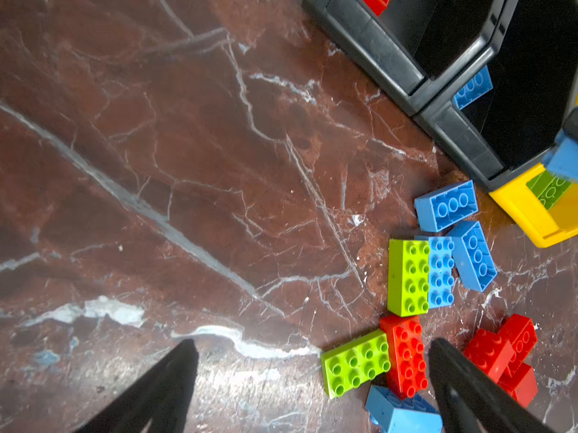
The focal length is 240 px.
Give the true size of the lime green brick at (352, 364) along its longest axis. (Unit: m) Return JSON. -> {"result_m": 0.062}
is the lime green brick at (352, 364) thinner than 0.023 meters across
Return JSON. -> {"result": false}
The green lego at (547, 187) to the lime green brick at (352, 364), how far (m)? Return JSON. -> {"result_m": 0.296}
